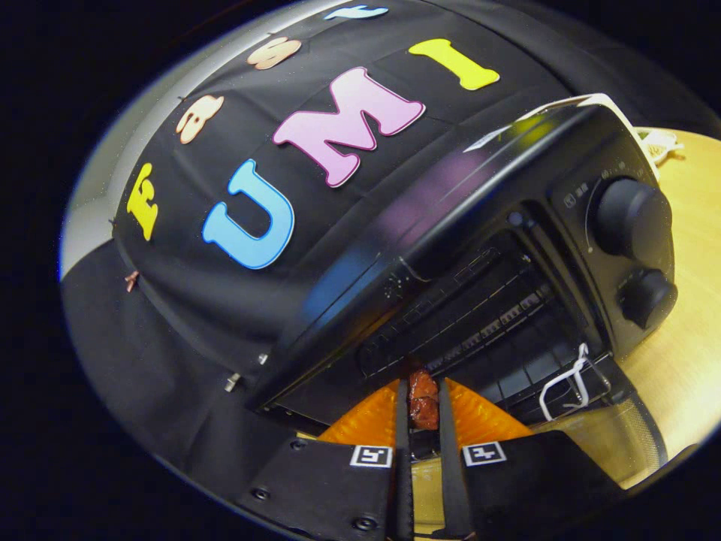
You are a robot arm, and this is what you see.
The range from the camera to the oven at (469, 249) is 0.07 m.
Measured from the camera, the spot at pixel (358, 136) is 0.57 m away.
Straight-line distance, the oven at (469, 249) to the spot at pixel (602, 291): 0.08 m.
